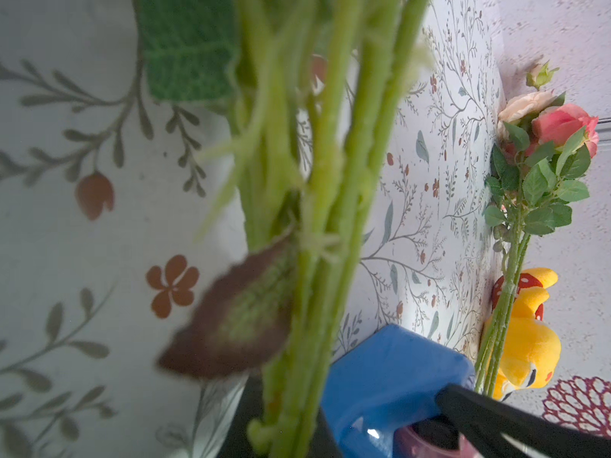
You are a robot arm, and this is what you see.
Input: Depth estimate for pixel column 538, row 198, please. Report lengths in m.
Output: 0.384m
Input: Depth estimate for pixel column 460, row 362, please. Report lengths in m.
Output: 0.162m
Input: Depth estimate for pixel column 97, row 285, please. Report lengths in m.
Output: 0.059m
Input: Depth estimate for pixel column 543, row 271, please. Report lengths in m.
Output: 0.459m
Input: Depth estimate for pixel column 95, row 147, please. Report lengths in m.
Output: 0.056m
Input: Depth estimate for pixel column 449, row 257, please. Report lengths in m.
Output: 0.286m
